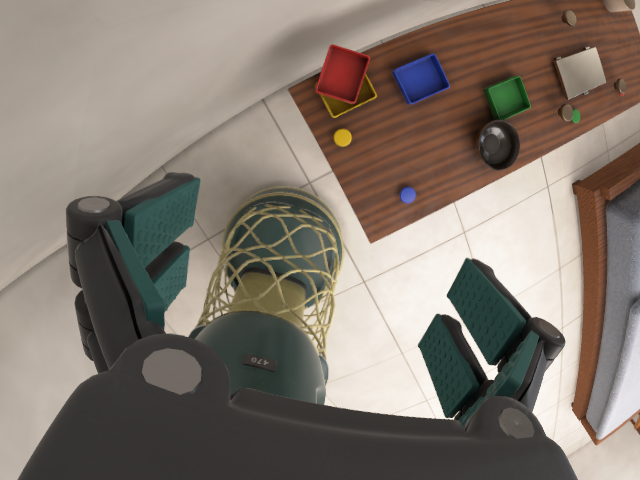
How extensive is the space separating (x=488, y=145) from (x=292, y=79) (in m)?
0.907

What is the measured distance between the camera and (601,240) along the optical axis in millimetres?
1337

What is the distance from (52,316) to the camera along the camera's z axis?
1165 millimetres

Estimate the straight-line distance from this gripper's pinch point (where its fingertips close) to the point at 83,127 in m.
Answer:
0.512

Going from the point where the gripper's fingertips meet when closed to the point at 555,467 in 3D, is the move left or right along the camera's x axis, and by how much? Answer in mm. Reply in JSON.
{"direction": "right", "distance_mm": 36}

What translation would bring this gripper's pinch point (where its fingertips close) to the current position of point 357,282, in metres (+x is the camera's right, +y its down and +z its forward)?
(0.198, 0.212, 1.526)

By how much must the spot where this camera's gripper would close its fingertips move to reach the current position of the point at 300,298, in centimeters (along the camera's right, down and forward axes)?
(-8.2, 22.8, 115.5)

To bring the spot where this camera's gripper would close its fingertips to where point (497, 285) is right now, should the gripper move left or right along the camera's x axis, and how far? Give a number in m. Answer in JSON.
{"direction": "right", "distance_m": 0.064}

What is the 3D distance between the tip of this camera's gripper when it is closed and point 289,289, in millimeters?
1192

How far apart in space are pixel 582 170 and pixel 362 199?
1697 mm

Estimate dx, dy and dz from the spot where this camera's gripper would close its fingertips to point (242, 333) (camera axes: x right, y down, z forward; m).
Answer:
(-0.156, 0.174, 0.471)

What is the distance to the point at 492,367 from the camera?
1953 millimetres

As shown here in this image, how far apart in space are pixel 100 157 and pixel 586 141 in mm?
2262

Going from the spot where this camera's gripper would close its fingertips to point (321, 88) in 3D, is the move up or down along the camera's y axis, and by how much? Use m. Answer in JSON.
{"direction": "up", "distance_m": 0.301}

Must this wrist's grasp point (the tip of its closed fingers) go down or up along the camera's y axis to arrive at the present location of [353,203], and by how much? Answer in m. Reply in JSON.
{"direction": "up", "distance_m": 0.092}

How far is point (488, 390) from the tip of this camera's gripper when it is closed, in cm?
7.8

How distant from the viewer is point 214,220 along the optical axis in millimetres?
1518

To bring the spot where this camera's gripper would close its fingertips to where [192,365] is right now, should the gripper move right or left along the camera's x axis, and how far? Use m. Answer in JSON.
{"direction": "left", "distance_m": 0.018}

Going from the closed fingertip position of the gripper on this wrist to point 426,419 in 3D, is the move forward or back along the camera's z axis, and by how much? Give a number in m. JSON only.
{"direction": "back", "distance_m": 0.084}

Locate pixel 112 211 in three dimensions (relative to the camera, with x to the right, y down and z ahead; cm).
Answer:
(-5.2, -0.7, 6.7)
